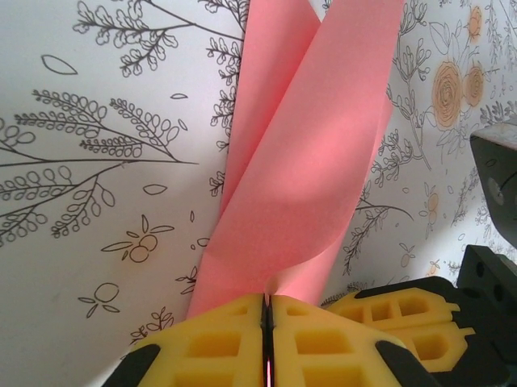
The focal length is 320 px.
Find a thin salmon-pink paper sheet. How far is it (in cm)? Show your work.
Position in the image: (307, 161)
Endpoints: (229, 145), (368, 173)
Size in the image = sqrt((368 - 229)^2 + (173 - 145)^2) = 142 px
True size: about 5.0 cm
Depth = focal length * true size / size in the image = 320 * 5.0 / 142 = 11.3 cm
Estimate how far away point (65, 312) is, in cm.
7.9
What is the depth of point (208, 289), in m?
0.100
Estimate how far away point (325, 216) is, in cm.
11.0
